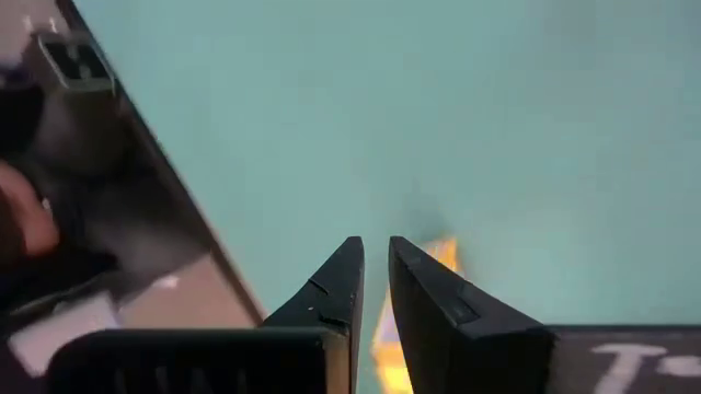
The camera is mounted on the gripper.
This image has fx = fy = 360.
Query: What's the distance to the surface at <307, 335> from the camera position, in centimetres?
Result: roughly 3.7 cm
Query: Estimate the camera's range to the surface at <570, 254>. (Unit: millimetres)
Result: roughly 245 mm
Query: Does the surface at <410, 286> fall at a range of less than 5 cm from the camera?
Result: no
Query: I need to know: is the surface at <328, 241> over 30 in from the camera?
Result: no
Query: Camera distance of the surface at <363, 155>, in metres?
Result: roughly 0.292 m
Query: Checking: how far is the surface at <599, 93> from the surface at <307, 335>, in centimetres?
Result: roughly 26.2 cm
